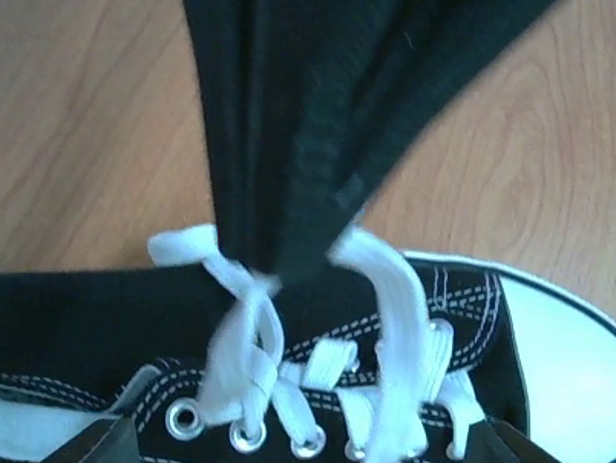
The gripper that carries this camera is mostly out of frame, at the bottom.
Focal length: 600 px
Q: How should I move, left or right, to get my gripper in line with the shoe at (339, 388)?
A: right
Q: camera to the shoe at (339, 388) distance pls
(in mm) Just the number.
A: 168
